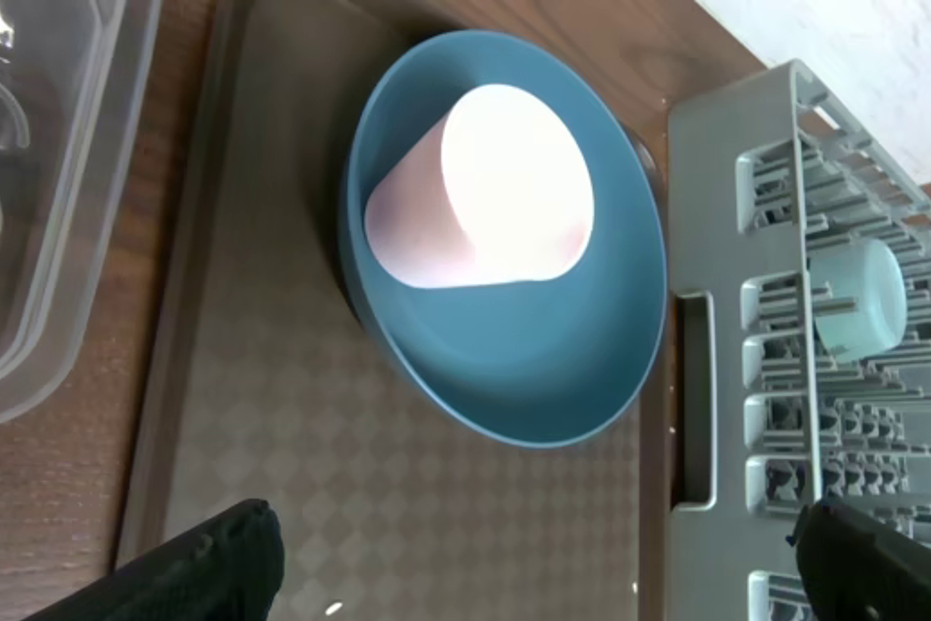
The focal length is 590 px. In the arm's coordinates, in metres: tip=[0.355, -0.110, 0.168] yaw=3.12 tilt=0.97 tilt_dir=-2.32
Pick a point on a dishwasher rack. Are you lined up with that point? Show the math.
Dishwasher rack: at (811, 429)
Going straight down, the gripper lands at: (211, 480)
Error right in the picture ~ 0.301 m
Error up in the picture ~ 0.027 m
Picture right, in the arm's axes = (cos(yaw), sin(yaw)) = (cos(3.12), sin(3.12)) = (-1.000, 0.022)
Picture up, in the arm's axes = (-sin(yaw), cos(yaw)) = (-0.022, -1.000)
Move = error right * picture right + error up * picture up = 0.301 * (-1.000, 0.022) + 0.027 * (-0.022, -1.000) = (-0.302, -0.020) m
Goal = tip + move = (0.355, -0.110) + (-0.302, -0.020) = (0.053, -0.130) m
Length of the move = sqrt((-0.302)**2 + (-0.020)**2) = 0.303 m
Lined up (within 0.02 m)? 0.303 >= 0.02, so no
